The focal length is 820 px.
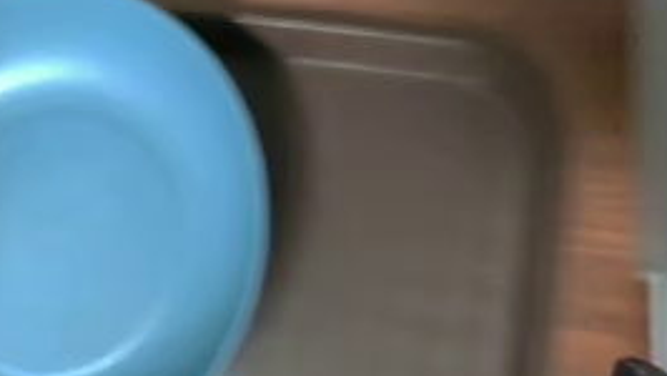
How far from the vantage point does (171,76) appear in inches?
12.87

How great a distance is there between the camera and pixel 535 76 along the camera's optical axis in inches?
13.52

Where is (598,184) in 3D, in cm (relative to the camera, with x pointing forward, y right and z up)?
(33.3, 10.4, 0.2)

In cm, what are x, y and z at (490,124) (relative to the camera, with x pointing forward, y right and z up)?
(34.2, 6.4, 2.7)

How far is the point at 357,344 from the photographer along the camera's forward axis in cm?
32.8

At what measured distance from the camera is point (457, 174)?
338 millimetres

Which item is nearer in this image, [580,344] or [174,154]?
[580,344]

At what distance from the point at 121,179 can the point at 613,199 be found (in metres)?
0.202

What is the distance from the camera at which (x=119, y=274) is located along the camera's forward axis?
0.339 m

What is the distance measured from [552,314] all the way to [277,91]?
0.143m

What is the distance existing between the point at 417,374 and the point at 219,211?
101 millimetres

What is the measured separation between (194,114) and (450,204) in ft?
0.360

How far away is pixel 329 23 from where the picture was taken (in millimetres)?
358

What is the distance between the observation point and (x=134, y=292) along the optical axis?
13.28 inches

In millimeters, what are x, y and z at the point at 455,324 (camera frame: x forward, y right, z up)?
(326, 46, -53)

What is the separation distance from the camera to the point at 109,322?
1.103 feet

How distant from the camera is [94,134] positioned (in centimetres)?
35.3

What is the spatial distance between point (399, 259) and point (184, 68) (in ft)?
0.378

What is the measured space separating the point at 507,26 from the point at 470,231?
9.0cm
